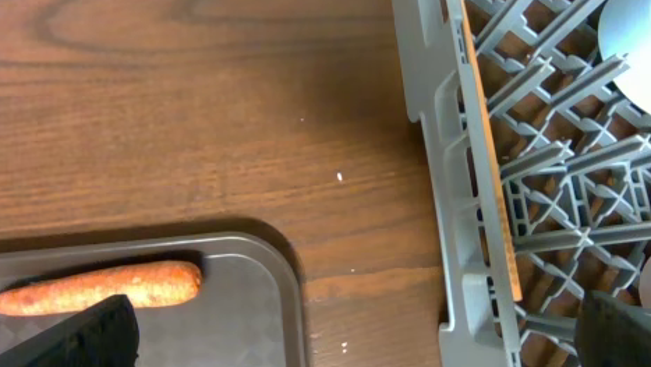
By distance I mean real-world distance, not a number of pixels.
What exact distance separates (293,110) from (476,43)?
0.507 feet

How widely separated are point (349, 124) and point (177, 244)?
6.05 inches

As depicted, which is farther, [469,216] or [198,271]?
[198,271]

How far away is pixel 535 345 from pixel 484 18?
25.9cm

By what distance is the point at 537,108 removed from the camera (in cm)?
35.4

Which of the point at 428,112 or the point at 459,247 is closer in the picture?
the point at 459,247

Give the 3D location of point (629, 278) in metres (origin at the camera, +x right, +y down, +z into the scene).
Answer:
(0.220, 0.069, 0.317)

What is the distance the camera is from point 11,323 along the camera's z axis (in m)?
0.31

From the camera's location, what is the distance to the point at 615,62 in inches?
11.55

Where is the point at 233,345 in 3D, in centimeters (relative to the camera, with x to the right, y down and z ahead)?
(-6.2, 11.0, 31.5)

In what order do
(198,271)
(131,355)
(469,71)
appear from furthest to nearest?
(198,271) > (469,71) > (131,355)

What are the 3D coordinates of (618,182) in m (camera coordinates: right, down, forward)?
(0.227, -0.001, 0.338)

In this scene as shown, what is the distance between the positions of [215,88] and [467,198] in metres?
0.21

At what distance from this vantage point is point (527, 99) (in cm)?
35.5

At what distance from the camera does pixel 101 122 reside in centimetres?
34.4

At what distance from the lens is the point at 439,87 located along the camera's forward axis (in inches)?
11.22

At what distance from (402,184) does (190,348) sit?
0.19m

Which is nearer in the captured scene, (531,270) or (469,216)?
(469,216)

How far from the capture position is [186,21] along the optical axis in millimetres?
363

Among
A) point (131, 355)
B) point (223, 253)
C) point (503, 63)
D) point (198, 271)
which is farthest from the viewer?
point (503, 63)

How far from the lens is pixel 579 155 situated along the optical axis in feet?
1.07

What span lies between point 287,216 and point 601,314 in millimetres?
264

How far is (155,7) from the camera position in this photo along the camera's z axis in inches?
14.32
